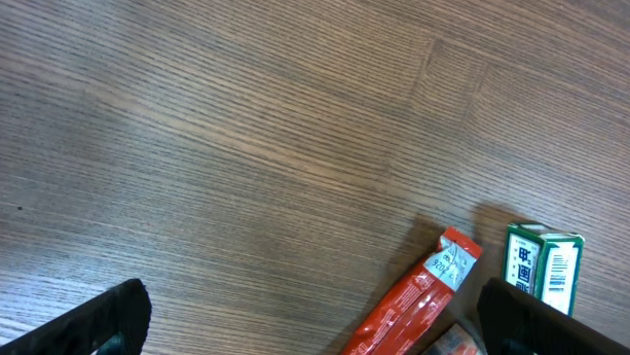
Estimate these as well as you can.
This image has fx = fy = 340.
1. So how far is point x=607, y=212 from point x=190, y=76 (cm)? Round it. Digits only.
28
2. So how far is point x=106, y=151 from point x=14, y=257 (cm)? Round it. Digits only.
7
3. So how far is point x=76, y=339 from point x=458, y=31 (cm)? Round it. Digits only.
22
4. the depth at point x=76, y=339 (cm)? Round it. Digits only.
7
5. which one closer to camera, point x=106, y=151 or point x=607, y=212?
point x=106, y=151
6. Identify whichever of point x=435, y=325 and point x=14, y=257 lies farther from the camera.
point x=435, y=325
7. Give me the range from the camera to point x=190, y=76. [cm] Round it. Digits only.
17
8. Depth to point x=458, y=31, please. [cm] Round it. Digits only.
19
